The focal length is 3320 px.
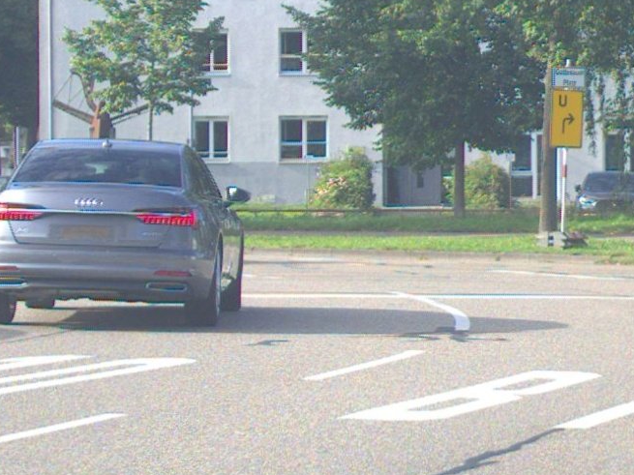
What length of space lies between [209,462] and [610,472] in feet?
6.00

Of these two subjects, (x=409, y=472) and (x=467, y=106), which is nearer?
(x=409, y=472)

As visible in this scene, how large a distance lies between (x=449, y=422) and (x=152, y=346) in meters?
6.41

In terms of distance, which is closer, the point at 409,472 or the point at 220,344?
the point at 409,472

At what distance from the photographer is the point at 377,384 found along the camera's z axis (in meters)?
20.0

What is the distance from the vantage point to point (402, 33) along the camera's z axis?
67.4 m

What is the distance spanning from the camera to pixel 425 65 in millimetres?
66337

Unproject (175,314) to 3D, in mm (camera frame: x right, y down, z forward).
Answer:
(-1043, 566, 24640)

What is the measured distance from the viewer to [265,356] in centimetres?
2272

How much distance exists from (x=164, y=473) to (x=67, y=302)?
1093 cm

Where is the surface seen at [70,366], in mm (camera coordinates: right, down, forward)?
(-1572, 819, 21290)

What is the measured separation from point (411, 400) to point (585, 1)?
35.9 meters

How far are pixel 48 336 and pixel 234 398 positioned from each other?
21.0ft

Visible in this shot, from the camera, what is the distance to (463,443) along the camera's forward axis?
16.3 metres

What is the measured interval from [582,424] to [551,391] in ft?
7.04

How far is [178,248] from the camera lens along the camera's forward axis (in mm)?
24751

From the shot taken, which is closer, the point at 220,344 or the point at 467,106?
the point at 220,344

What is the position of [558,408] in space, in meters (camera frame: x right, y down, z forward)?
(1.35, 0.95, 18.57)

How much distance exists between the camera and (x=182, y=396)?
18900 mm

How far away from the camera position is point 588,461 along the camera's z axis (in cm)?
1544

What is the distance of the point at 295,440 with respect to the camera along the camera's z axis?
1637cm

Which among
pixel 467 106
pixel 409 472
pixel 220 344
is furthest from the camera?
pixel 467 106

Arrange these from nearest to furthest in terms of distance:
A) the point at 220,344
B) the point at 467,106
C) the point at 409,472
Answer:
the point at 409,472 < the point at 220,344 < the point at 467,106
